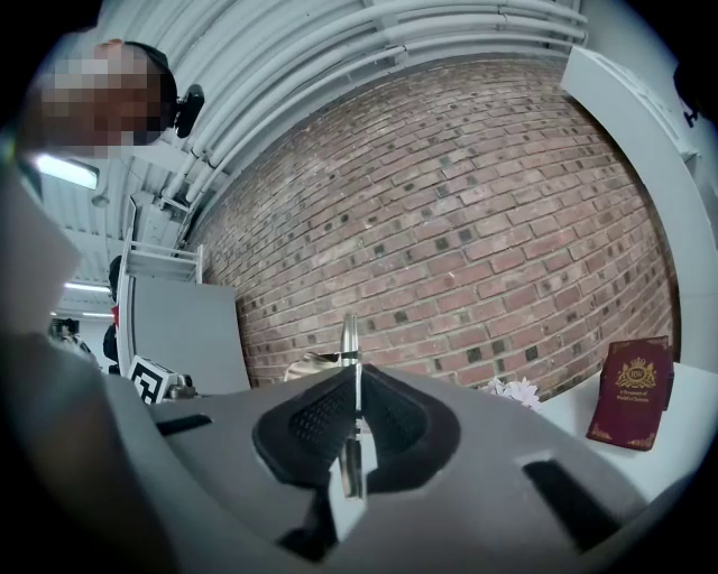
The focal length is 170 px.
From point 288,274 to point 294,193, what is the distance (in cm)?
42.9

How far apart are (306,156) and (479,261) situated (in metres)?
0.985

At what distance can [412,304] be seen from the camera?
0.516m

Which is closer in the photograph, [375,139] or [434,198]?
[434,198]

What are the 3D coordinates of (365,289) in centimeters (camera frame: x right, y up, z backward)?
(1.8, -2.5, -58.2)

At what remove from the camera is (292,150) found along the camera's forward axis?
34.02 inches

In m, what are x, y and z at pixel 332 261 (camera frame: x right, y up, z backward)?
(-0.106, 0.081, -0.647)

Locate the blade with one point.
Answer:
[350,342]

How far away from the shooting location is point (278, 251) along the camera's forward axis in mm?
781

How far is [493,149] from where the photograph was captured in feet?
1.412

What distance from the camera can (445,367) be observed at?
453 mm

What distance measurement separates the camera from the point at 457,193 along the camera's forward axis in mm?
486

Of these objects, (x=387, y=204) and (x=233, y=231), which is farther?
(x=233, y=231)

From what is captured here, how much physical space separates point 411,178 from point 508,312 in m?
0.553

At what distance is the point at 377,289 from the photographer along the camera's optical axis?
56.5 centimetres

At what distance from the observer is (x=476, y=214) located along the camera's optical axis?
17.94 inches

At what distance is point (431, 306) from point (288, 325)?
59.0 cm

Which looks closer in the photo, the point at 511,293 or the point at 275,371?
the point at 511,293
